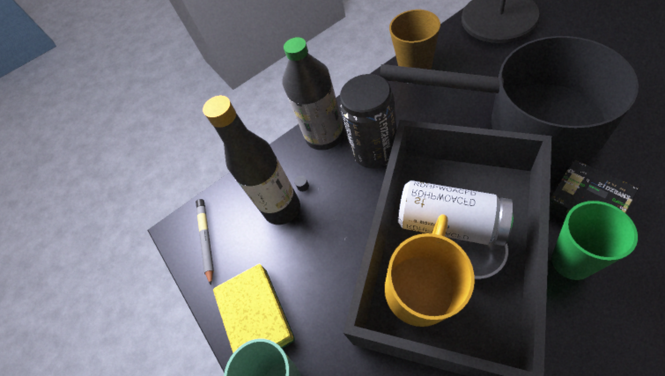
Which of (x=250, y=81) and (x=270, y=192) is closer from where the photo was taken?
(x=270, y=192)

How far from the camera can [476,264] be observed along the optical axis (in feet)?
1.676

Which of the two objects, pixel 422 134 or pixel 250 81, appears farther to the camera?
pixel 250 81

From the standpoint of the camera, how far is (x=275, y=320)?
0.506 meters

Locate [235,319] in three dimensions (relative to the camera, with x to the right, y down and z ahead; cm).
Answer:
(-12.3, 16.7, 51.8)

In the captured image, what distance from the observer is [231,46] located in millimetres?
1922

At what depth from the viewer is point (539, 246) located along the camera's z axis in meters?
0.440

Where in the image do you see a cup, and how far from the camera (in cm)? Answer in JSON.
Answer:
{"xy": [594, 237], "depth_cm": 46.9}

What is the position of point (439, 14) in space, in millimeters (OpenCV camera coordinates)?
(575, -927, 2096)

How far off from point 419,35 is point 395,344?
51.9 centimetres

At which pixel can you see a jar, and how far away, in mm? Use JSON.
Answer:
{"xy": [461, 210], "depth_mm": 460}

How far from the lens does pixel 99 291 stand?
1.636 metres

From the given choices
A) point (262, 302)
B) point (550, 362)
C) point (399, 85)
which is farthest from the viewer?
point (399, 85)

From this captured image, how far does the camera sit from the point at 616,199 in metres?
0.495

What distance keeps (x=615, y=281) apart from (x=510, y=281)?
121 millimetres

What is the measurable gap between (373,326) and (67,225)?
5.992 feet

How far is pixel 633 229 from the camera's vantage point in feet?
1.338

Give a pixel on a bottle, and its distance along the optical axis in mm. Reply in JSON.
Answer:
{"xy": [253, 164], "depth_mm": 481}

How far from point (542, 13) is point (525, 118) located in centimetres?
34.8

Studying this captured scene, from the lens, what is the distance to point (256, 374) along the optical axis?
477 millimetres
